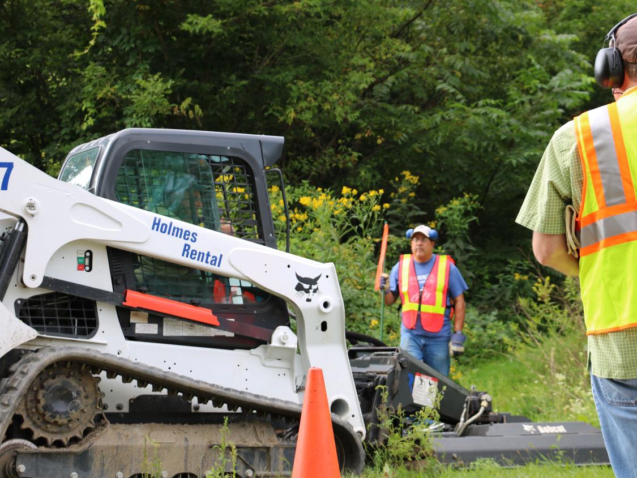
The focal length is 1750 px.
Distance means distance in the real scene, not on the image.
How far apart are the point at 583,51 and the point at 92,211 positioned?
26.5 m

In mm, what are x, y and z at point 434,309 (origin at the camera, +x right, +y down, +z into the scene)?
(1144, 698, 17282)

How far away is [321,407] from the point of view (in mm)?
7743

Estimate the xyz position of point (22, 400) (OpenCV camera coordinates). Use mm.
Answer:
(-1604, 874, 9501)

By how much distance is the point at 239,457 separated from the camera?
36.2 feet

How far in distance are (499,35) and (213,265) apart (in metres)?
21.2

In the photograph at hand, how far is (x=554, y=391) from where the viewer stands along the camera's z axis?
1736cm

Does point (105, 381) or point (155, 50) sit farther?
point (155, 50)

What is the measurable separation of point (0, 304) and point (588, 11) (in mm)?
28929

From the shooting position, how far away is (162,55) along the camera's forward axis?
2640cm

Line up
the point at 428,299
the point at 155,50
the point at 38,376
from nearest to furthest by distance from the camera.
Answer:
1. the point at 38,376
2. the point at 428,299
3. the point at 155,50

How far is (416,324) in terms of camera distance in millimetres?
17378

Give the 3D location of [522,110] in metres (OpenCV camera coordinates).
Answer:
(3.55, -2.24, 30.37)

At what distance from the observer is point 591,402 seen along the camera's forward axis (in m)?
14.7

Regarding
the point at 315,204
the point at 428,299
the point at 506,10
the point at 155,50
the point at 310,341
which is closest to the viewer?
the point at 310,341

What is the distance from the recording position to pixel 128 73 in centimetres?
2565

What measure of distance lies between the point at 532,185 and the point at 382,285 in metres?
12.4

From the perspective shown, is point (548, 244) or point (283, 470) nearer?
point (548, 244)

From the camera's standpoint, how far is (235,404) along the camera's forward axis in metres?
11.2

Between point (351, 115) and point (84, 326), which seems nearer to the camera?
point (84, 326)

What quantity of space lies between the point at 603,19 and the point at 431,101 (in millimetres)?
5485

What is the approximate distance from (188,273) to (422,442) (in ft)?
6.34

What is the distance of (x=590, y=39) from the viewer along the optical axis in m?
35.6
